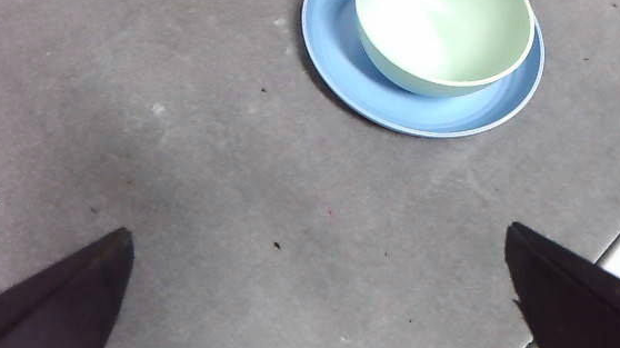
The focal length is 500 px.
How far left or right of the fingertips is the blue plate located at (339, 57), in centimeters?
Right 1.4 centimeters
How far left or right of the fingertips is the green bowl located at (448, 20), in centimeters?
Right 10.8 centimeters
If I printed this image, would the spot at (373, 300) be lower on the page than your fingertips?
Yes
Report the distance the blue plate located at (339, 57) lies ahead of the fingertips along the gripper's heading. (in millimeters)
302 millimeters
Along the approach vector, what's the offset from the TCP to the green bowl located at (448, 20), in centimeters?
33.3 centimeters
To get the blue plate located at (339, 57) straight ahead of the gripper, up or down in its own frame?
Down
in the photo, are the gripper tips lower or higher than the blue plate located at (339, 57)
Lower
